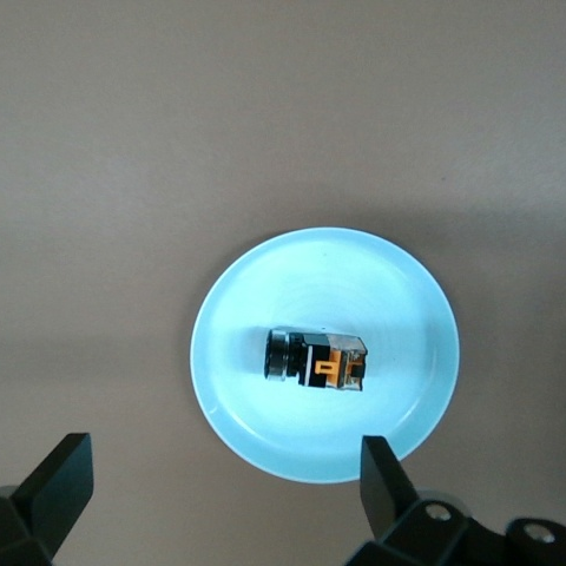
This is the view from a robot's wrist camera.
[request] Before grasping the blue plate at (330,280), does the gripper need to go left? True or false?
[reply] False.
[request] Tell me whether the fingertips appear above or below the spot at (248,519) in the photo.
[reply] Above.
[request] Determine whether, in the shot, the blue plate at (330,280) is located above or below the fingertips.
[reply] Above.
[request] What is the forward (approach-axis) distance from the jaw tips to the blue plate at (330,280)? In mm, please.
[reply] 161 mm.
